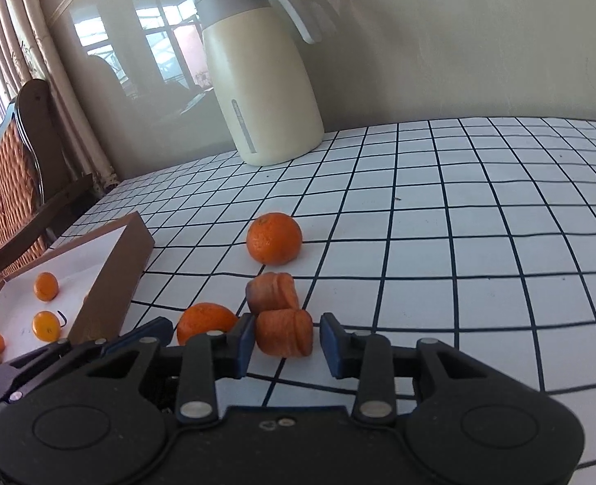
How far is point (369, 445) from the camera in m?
0.046

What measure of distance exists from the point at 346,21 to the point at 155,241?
0.413m

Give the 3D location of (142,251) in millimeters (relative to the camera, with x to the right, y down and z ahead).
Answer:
(-167, 9, 299)

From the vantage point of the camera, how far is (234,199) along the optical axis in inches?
14.25

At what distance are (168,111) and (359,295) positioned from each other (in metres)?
0.580

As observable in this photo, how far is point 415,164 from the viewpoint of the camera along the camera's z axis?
0.303 m

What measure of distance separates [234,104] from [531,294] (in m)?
0.376

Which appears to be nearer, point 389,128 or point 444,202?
point 444,202

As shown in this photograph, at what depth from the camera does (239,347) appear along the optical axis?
0.097 meters

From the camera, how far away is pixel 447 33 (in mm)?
327

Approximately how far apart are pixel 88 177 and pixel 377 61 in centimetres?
73.5

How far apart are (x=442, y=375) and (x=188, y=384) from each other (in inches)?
2.49

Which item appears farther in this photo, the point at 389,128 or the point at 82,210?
the point at 82,210

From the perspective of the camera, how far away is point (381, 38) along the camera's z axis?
369 millimetres

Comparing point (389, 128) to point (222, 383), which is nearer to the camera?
point (222, 383)

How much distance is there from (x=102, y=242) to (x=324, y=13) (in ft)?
1.472

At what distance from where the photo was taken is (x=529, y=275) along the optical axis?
0.151 meters

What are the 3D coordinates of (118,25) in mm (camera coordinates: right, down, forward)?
(-386, -479, 452)

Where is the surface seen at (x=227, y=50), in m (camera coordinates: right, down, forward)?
(-0.087, -0.244, 0.325)

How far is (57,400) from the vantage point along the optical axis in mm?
45

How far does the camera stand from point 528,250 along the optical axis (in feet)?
0.542

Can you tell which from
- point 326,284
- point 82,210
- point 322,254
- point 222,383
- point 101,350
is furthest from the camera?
point 82,210

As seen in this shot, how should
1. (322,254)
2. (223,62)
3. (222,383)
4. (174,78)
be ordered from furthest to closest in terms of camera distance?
(174,78) > (223,62) > (322,254) > (222,383)
